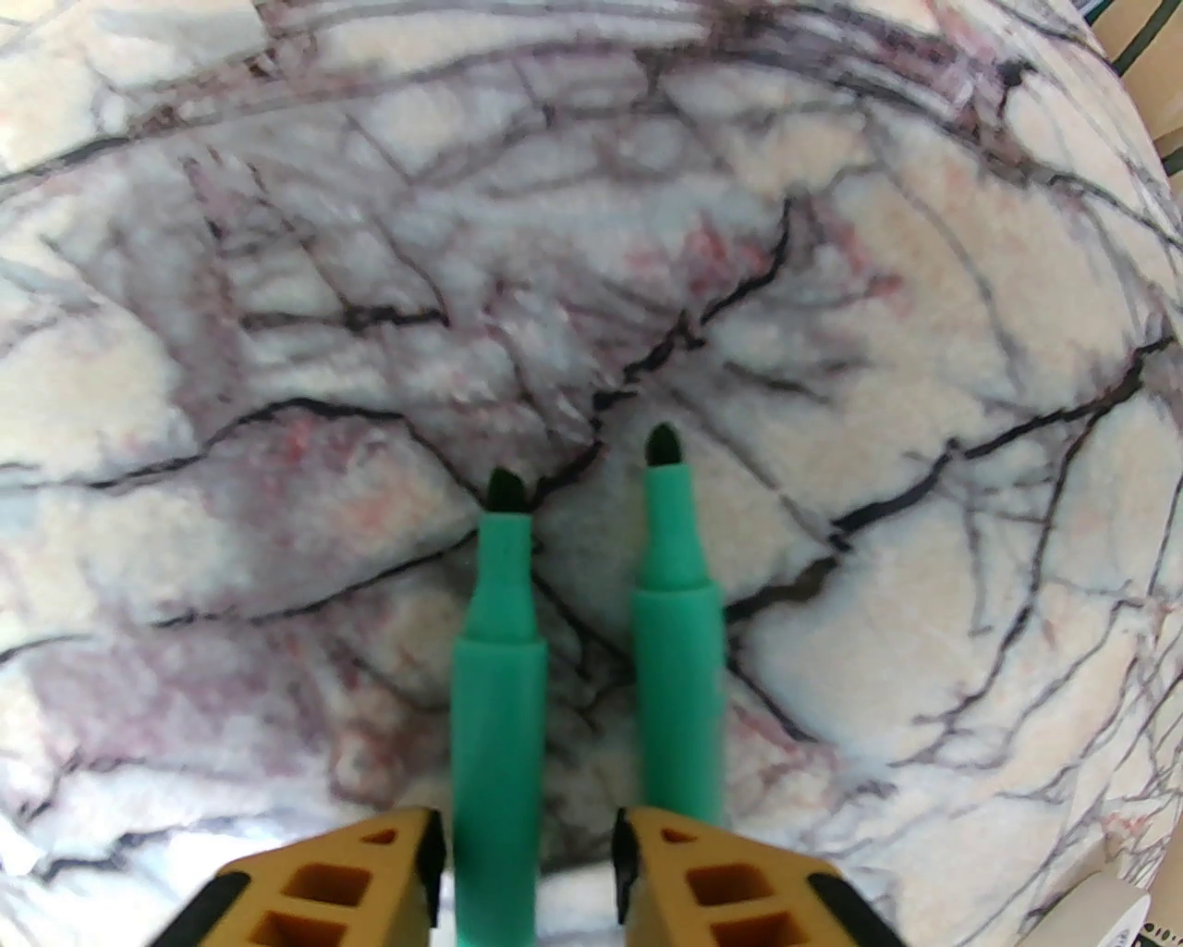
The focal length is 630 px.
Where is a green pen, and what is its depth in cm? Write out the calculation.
Pixel: (498, 664)
Endpoints: (450, 708), (546, 711)
Size in pixels = sqrt((546 - 450)^2 + (711 - 708)^2) = 96 px
Real size ≈ 1.5 cm
Depth = focal length * real size / size in pixels = 630 * 1.5 / 96 = 9.8 cm
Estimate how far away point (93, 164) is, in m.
0.10
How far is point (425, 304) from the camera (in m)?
0.10
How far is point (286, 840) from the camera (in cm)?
9.7
